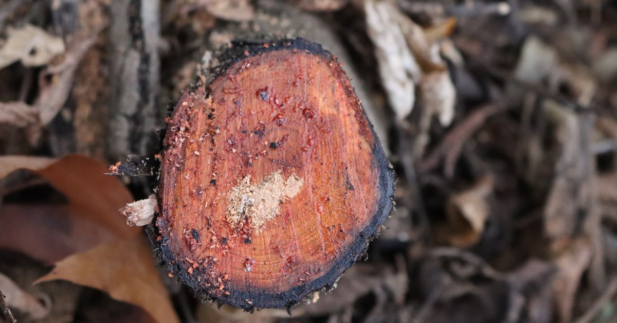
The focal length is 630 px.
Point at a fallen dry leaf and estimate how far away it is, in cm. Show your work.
Pixel: (467, 214)
Endpoints: (448, 244), (491, 175)
Span in pixels = sqrt((491 - 448)^2 + (244 - 175)^2) = 81 px
Real span ≈ 4.1 cm
Depth = focal length * real span / span in pixels = 630 * 4.1 / 81 = 31.9 cm
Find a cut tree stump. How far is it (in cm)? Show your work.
Pixel: (270, 177)
Endpoints: (238, 307), (302, 40)
Span in pixels = sqrt((302 - 238)^2 + (307 - 40)^2) = 275 px
Real span ≈ 8.5 cm
Depth = focal length * real span / span in pixels = 630 * 8.5 / 275 = 19.5 cm
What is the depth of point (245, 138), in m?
0.20
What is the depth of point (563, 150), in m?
0.35
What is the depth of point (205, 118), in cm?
19.3
